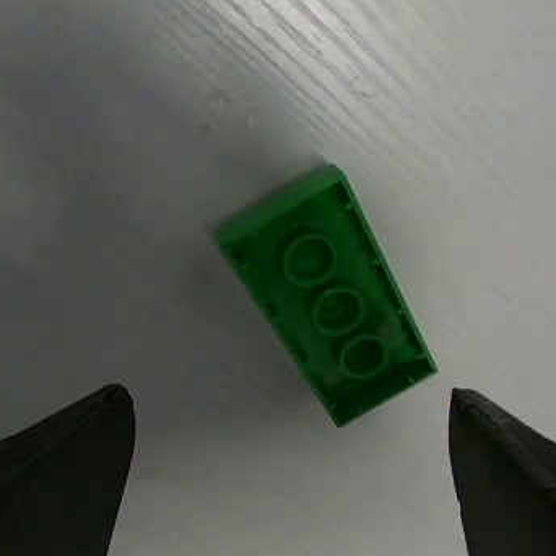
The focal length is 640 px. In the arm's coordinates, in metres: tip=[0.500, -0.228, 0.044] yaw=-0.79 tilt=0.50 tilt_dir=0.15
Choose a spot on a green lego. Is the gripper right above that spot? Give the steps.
Green lego: pixel (303, 251)
Spot straight below the gripper: (262, 350)
Offset right in the image ≈ 0.009 m
Offset up in the image ≈ 0.030 m
Image right, in the arm's axes = (cos(yaw), sin(yaw)) = (cos(-0.79), sin(-0.79)) = (0.704, -0.710)
Image up, in the arm's axes = (-sin(yaw), cos(yaw)) = (0.710, 0.704)
Move = offset right · image right + offset up · image up = 0.009 · (0.704, -0.710) + 0.030 · (0.710, 0.704) = (0.028, 0.015) m
Goal = tip + move = (0.500, -0.228) + (0.028, 0.015) = (0.528, -0.213) m
Length of the move = √(0.028² + 0.015²) = 0.032 m
Lined up (within 0.02 m)? 0.032 ≥ 0.02, so no
